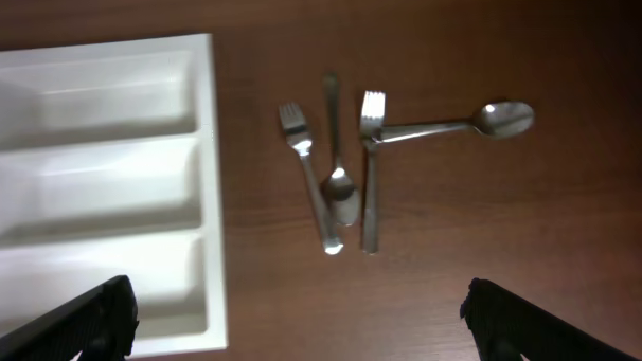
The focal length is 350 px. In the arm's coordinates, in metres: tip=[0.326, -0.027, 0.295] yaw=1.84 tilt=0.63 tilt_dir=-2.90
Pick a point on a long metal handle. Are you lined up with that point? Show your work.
Long metal handle: at (332, 244)
Going straight down, the gripper lands at: (295, 254)
Gap right in the image: about 0.042 m
Gap up in the image: about 0.012 m
Image right, in the arm's axes = (cos(yaw), sin(yaw)) = (cos(1.84), sin(1.84)) = (-0.266, 0.964)
Image up, in the arm's axes = (-sin(yaw), cos(yaw)) = (-0.964, -0.266)
Move = gap right * image right + gap up * image up = 0.042 * (-0.266, 0.964) + 0.012 * (-0.964, -0.266) = (-0.023, 0.037) m
Goal = tip + move = (0.326, -0.027) + (-0.023, 0.037) = (0.303, 0.010) m
Distance to move = sqrt((-0.023)^2 + 0.037^2) = 0.044 m
Lined up (within 0.02 m)? 0.044 >= 0.02, so no
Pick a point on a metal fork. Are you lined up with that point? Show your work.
Metal fork: at (374, 97)
Going straight down, the gripper lands at: (295, 254)
Gap right in the image: about 0.097 m
Gap up in the image: about 0.190 m
Image right, in the arm's axes = (cos(yaw), sin(yaw)) = (cos(1.84), sin(1.84)) = (-0.266, 0.964)
Image up, in the arm's axes = (-sin(yaw), cos(yaw)) = (-0.964, -0.266)
Move = gap right * image right + gap up * image up = 0.097 * (-0.266, 0.964) + 0.190 * (-0.964, -0.266) = (-0.209, 0.043) m
Goal = tip + move = (0.326, -0.027) + (-0.209, 0.043) = (0.117, 0.016) m
Distance to move = sqrt((-0.209)^2 + 0.043^2) = 0.213 m
Lined up (within 0.02 m)? 0.213 >= 0.02, so no
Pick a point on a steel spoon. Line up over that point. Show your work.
Steel spoon: at (501, 119)
Going straight down, the gripper lands at: (295, 254)
Gap right in the image: about 0.253 m
Gap up in the image: about 0.162 m
Image right, in the arm's axes = (cos(yaw), sin(yaw)) = (cos(1.84), sin(1.84)) = (-0.266, 0.964)
Image up, in the arm's axes = (-sin(yaw), cos(yaw)) = (-0.964, -0.266)
Move = gap right * image right + gap up * image up = 0.253 * (-0.266, 0.964) + 0.162 * (-0.964, -0.266) = (-0.223, 0.201) m
Goal = tip + move = (0.326, -0.027) + (-0.223, 0.201) = (0.103, 0.174) m
Distance to move = sqrt((-0.223)^2 + 0.201^2) = 0.300 m
Already lined up (within 0.02 m)? 0.300 >= 0.02, so no
